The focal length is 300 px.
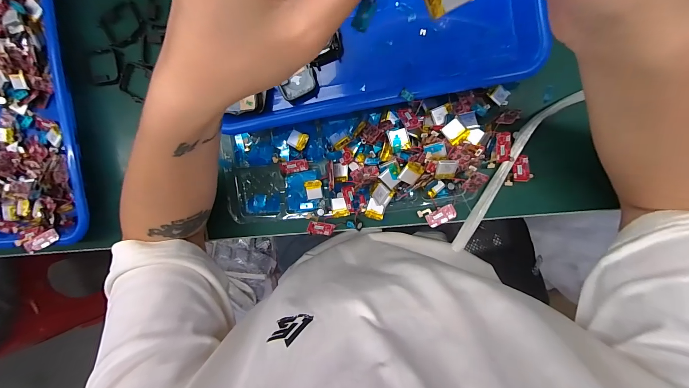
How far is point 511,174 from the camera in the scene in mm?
304

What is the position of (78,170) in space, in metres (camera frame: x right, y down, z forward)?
(-0.299, -0.026, 0.336)

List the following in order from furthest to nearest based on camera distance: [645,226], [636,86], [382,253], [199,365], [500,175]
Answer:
[382,253], [500,175], [645,226], [199,365], [636,86]

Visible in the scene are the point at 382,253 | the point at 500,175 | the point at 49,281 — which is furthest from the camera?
the point at 49,281

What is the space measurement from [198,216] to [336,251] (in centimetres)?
18.7

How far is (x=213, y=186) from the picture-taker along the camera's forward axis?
264 mm

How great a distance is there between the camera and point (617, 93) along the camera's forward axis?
0.583 ft

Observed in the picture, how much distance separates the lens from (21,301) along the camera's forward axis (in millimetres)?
923

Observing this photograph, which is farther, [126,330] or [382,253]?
[382,253]

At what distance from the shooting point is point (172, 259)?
0.822 feet

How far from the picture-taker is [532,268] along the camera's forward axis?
425mm

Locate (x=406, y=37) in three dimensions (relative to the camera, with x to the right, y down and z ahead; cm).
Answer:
(6.1, -15.3, 29.4)

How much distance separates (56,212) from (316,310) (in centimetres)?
32.8

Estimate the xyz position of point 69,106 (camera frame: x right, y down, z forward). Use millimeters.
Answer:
(-308, -98, 336)

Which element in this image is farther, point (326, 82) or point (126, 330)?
point (326, 82)

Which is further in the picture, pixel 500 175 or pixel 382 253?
pixel 382 253

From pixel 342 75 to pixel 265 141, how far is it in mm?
108

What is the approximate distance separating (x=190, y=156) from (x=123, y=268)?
0.13 meters

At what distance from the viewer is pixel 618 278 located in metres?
0.23

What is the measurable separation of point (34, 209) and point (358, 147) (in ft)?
1.23

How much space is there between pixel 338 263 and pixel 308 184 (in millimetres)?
109

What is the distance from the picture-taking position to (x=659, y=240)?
22.0 cm

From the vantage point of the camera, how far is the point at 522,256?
42.5 cm
